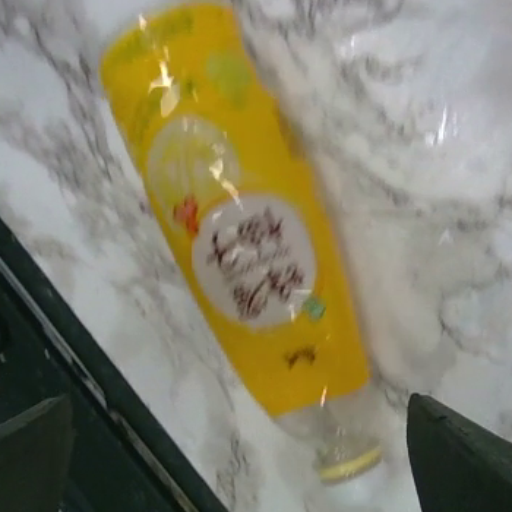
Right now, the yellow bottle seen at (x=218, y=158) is 11.7 cm from the gripper tips.
